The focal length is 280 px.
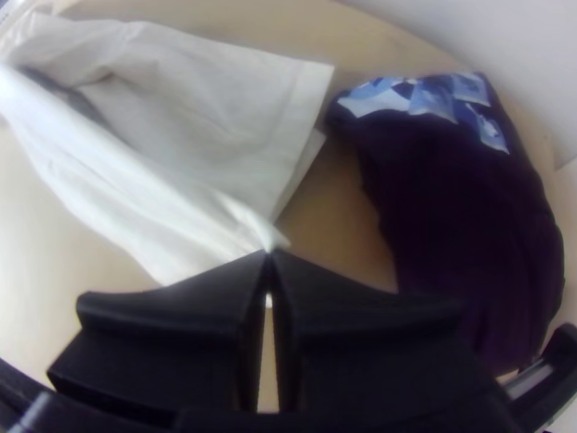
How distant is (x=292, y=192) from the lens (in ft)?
0.752

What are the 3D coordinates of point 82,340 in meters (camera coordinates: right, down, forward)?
(-0.036, 0.024, 0.036)

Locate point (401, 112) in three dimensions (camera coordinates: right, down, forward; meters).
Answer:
(0.089, -0.077, 0.188)

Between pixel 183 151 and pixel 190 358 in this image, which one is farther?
pixel 183 151

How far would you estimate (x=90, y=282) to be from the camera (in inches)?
7.97

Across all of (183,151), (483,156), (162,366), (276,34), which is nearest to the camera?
(162,366)

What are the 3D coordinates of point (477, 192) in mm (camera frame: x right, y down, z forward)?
(152, -14, 183)

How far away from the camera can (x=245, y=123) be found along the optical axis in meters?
0.230

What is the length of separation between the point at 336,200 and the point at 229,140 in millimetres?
106

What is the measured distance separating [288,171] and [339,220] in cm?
6.0

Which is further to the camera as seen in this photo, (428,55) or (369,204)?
(428,55)

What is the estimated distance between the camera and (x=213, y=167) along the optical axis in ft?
0.719

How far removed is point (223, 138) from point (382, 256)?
0.561 ft

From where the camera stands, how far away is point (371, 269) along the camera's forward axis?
0.224 metres

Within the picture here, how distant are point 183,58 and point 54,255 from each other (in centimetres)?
24.8

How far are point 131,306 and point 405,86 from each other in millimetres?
242

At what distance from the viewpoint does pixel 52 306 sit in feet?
0.627

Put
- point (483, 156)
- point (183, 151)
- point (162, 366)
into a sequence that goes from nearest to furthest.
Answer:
point (162, 366)
point (483, 156)
point (183, 151)

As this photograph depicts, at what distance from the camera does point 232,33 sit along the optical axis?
273mm

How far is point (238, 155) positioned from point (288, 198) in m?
0.056

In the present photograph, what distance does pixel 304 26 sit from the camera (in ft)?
0.930

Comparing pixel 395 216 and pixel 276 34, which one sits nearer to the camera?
pixel 395 216

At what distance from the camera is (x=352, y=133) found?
0.201 metres
